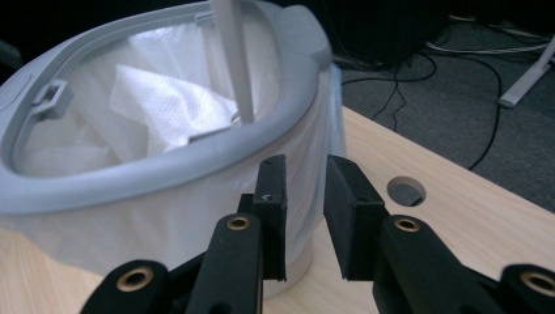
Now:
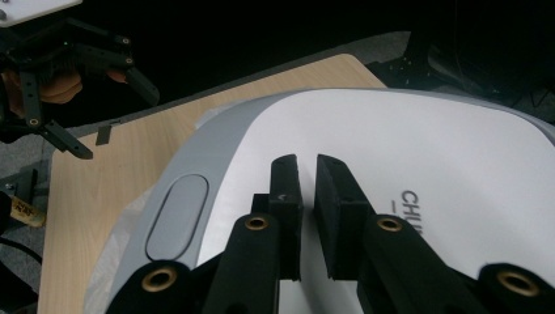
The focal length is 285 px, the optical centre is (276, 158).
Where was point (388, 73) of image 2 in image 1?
hidden
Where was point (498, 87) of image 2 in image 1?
[380, 59]
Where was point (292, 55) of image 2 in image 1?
hidden
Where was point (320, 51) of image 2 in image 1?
hidden
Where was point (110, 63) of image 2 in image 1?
out of view
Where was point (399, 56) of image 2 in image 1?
hidden
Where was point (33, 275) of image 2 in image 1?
out of view
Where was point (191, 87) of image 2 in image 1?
hidden
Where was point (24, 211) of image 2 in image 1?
out of view
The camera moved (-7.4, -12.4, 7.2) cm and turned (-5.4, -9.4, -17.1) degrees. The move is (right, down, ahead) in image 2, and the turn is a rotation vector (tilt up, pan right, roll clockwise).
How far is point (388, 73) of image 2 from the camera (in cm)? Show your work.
Same point in image 1: hidden, so can't triangulate
Depth ≈ 160.3 cm
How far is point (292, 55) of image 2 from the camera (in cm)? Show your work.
Same point in image 1: hidden, so can't triangulate
Depth ≈ 132.5 cm
